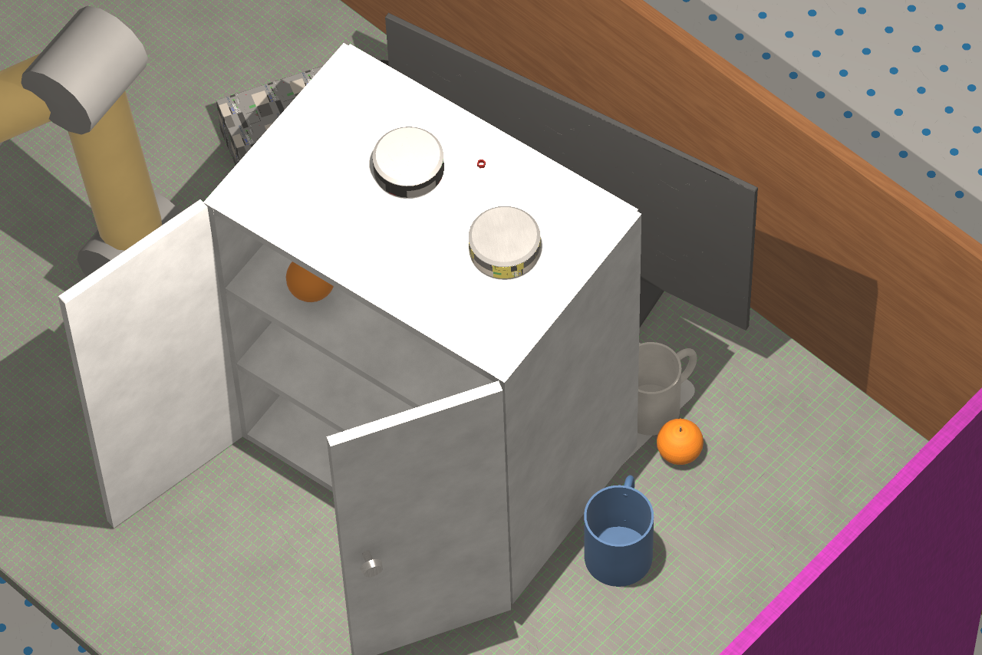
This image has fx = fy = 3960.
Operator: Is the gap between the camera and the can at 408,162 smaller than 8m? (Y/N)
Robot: Y
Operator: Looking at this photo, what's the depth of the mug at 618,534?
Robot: roughly 5.13m
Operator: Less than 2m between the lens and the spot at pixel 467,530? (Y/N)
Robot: N
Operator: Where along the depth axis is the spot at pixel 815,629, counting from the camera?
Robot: roughly 4.87m
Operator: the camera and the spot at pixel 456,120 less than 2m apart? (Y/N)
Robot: N
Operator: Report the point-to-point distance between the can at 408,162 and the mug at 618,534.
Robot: roughly 0.67m
